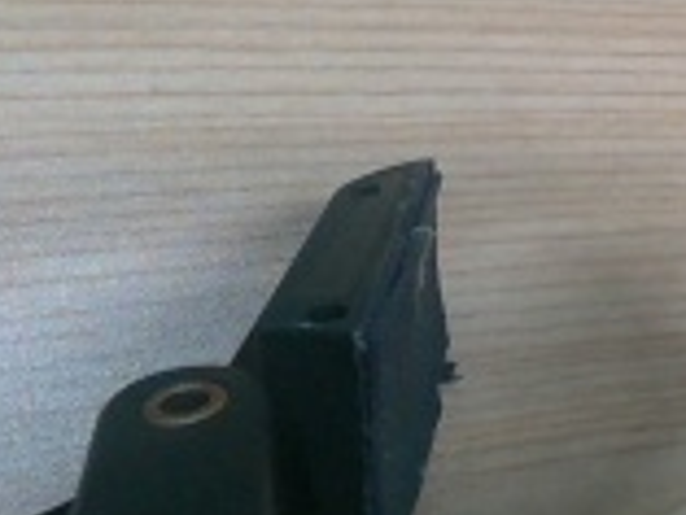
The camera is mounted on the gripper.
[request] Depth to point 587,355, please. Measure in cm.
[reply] 11.2
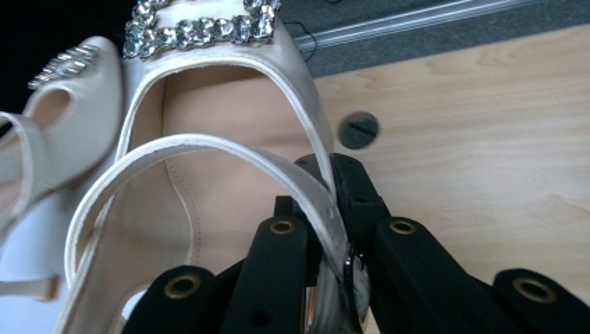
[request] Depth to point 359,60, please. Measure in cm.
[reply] 113.8
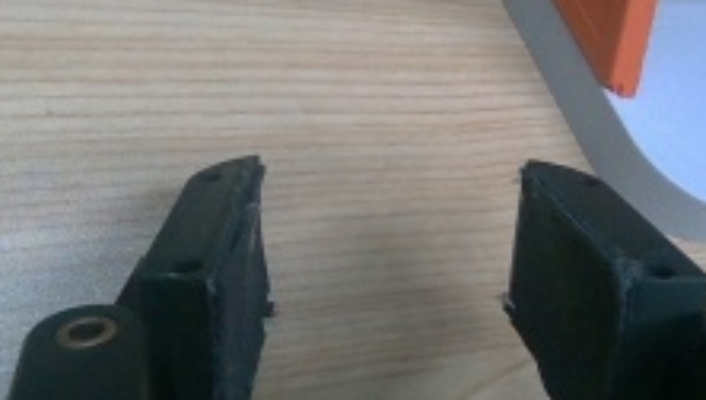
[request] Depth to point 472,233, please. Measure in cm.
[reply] 12.9
